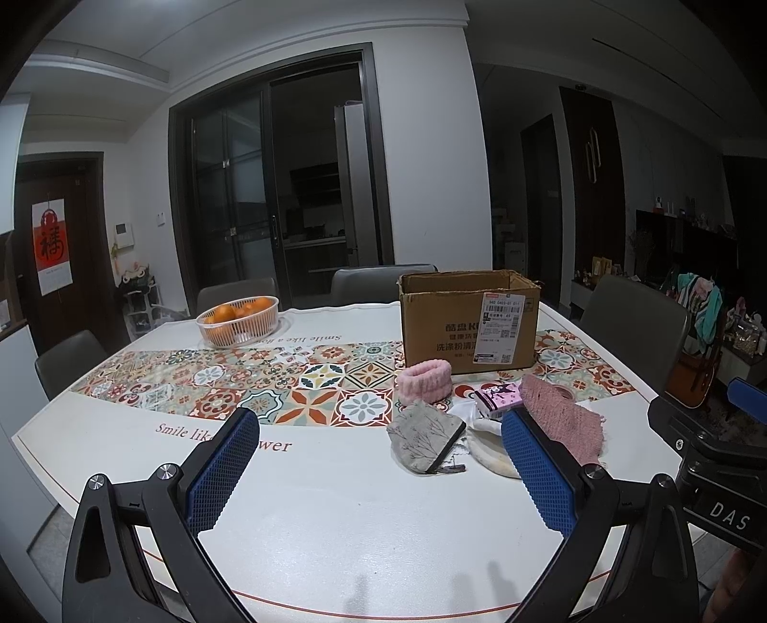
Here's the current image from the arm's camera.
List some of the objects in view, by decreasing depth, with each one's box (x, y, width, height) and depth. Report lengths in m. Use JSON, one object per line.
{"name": "dark gray chair", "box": [197, 277, 80, 37], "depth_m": 0.987}
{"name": "dark gray chair", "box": [331, 264, 106, 43], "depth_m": 0.955}
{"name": "orange fruit", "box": [250, 297, 22, 16], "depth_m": 0.807}
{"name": "orange fruit", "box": [212, 304, 25, 19], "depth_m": 0.738}
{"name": "white plastic basket", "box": [196, 296, 83, 52], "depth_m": 0.704}
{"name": "orange fruit", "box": [209, 325, 24, 21], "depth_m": 0.684}
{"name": "cardboard box", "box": [399, 270, 141, 104], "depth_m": 0.451}
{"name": "pink knitted cloth", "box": [397, 359, 56, 46], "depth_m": 0.411}
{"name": "pink patterned packet", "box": [474, 382, 49, 38], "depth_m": 0.364}
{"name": "gray fabric pouch", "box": [387, 401, 78, 73], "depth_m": 0.334}
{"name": "pink knitted cloth", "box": [520, 374, 84, 91], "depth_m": 0.280}

